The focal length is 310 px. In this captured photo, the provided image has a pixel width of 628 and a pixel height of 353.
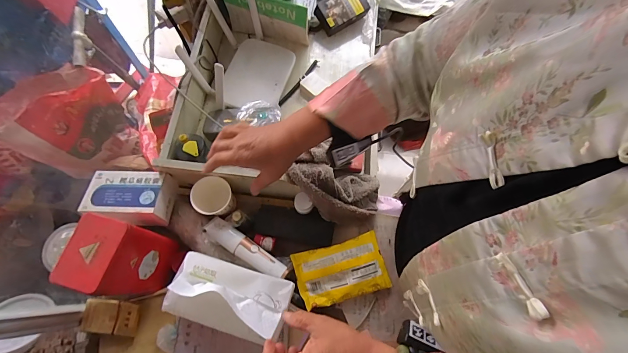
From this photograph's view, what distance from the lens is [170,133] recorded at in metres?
0.585

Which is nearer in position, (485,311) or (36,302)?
(485,311)

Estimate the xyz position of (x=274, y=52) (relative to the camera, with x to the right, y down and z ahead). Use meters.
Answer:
(-0.093, -0.292, 0.723)

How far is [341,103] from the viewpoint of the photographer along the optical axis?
41.2 cm

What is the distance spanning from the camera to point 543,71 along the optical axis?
20.3 centimetres

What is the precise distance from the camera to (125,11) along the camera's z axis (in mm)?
1776

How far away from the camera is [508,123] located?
0.228 m

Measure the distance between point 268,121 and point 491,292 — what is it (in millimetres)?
481

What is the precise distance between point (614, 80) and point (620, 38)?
0.022 m

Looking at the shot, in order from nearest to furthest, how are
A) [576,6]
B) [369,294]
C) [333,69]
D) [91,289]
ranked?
[576,6] → [91,289] → [369,294] → [333,69]

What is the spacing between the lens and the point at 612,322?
173 mm

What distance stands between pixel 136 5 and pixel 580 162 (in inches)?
86.18

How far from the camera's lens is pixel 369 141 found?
17.61 inches

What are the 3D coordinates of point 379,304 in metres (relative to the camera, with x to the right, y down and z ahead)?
(0.123, 0.238, 0.570)

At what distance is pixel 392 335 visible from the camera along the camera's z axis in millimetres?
552

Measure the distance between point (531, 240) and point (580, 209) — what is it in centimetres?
3.6

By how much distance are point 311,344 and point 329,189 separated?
0.859ft

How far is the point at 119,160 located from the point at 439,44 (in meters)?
1.012

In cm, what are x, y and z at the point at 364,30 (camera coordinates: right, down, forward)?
(12.4, -36.3, 75.8)

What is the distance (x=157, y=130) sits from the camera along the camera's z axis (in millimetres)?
837

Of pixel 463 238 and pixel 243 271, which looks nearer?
pixel 463 238

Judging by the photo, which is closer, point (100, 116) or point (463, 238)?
point (463, 238)

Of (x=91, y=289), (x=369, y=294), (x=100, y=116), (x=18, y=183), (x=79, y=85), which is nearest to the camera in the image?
(x=91, y=289)
